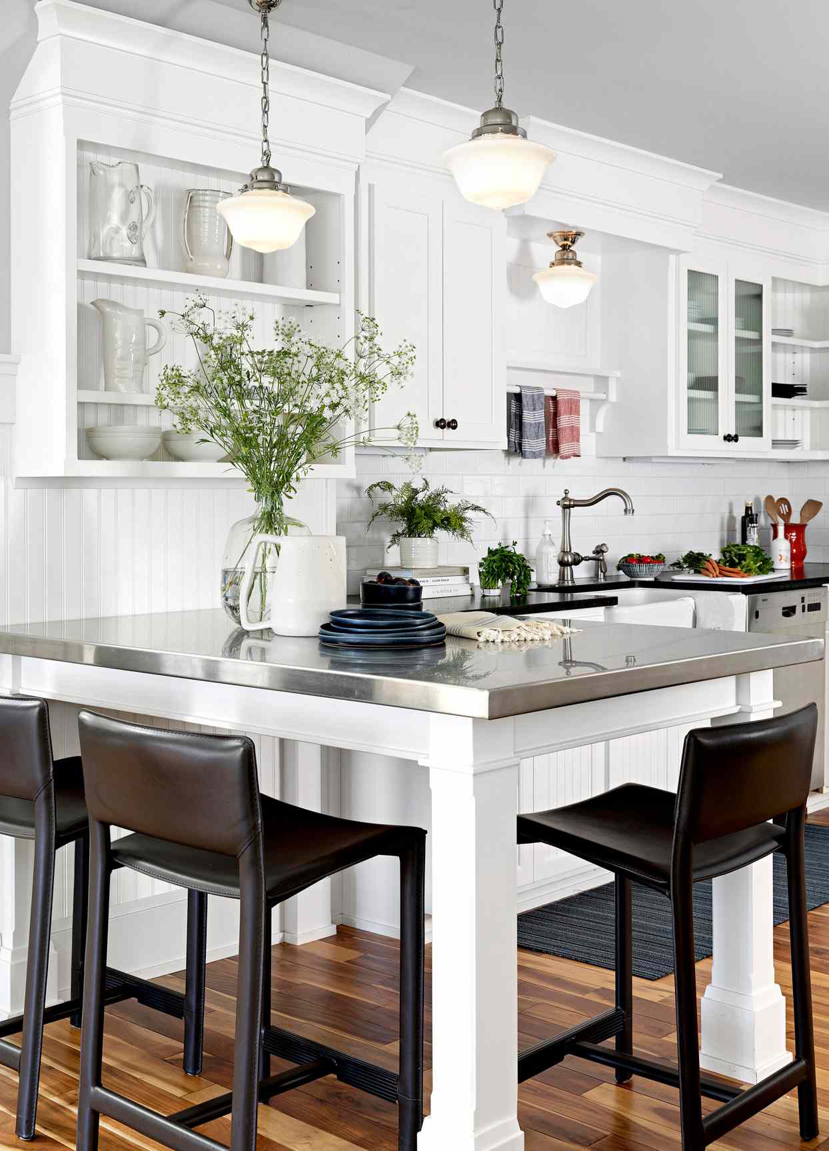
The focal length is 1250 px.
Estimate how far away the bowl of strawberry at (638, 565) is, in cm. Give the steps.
Endpoints: (617, 563), (665, 565)
Real size ≈ 20.9 cm
Size in the image = √((665 − 617)² + (565 − 563)²) = 48 px
Distance = focal length × real size ÷ size in the image = 1250 × 20.9 ÷ 48 = 544.3 cm
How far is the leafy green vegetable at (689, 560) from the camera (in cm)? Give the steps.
Endpoints: (671, 564), (711, 555)
Real size ≈ 18.0 cm
Size in the image = √((711 − 671)² + (564 − 555)²) = 41 px
Distance = focal length × real size ÷ size in the image = 1250 × 18.0 ÷ 41 = 548.8 cm
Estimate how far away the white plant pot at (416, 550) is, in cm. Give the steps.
Endpoints: (399, 552), (438, 552)
Real size ≈ 13.8 cm
Size in the image = 438 − 399 = 39 px
Distance = focal length × real size ÷ size in the image = 1250 × 13.8 ÷ 39 = 442.3 cm
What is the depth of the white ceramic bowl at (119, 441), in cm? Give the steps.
Endpoints: (87, 443), (161, 443)
Real size ≈ 18.9 cm
Size in the image = 161 − 87 = 74 px
Distance = focal length × real size ÷ size in the image = 1250 × 18.9 ÷ 74 = 319.3 cm
